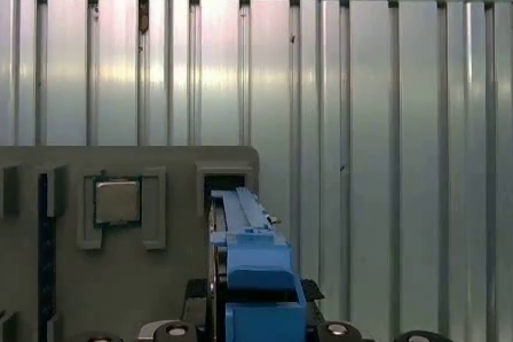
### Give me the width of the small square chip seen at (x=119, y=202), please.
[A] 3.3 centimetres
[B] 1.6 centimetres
[A] 3.3 centimetres

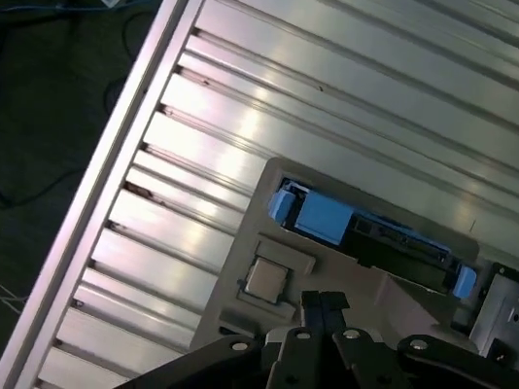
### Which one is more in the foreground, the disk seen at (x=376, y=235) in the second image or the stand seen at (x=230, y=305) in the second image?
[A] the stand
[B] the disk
[B] the disk

